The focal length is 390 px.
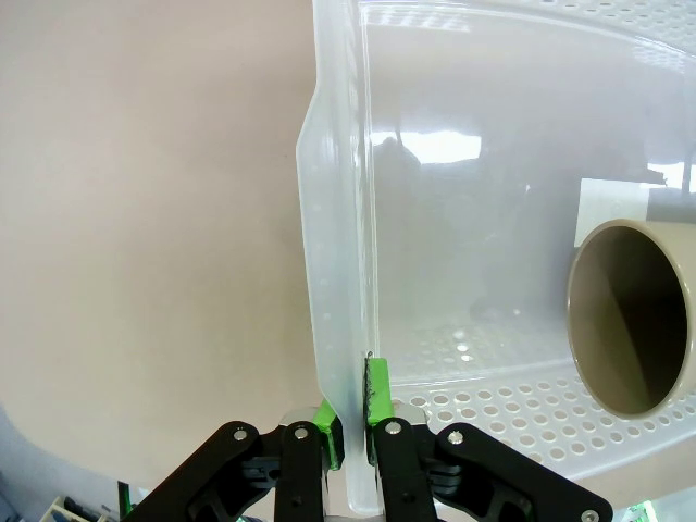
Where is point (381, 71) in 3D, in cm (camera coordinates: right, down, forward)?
(1.6, -9.4, 17.3)

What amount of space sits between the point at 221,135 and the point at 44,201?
15.3cm

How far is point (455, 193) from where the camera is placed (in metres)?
0.191

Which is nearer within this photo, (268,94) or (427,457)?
(427,457)

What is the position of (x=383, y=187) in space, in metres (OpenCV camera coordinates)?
(0.018, -0.039, 0.193)

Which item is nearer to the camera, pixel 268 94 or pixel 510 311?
pixel 268 94

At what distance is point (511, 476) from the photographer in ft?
0.257

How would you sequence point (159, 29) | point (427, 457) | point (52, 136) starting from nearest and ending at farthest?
point (427, 457) < point (159, 29) < point (52, 136)

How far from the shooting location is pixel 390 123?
18.2 centimetres

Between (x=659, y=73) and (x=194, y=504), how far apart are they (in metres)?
0.281

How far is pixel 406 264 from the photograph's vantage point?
206mm

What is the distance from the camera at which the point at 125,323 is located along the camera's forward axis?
0.244m

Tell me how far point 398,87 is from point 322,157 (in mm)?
108

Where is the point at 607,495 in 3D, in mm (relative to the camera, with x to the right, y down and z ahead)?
(242, 212, 263)

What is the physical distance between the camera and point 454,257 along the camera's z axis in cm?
20.3

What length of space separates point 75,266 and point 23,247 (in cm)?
6.4

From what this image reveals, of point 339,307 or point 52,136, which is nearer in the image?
point 339,307

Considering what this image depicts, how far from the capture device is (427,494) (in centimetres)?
7.5

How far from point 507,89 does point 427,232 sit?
0.277 ft

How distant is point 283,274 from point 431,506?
6.31 inches

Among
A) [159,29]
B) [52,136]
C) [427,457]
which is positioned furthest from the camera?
[52,136]

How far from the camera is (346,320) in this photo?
106 mm

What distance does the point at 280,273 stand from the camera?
0.217 m
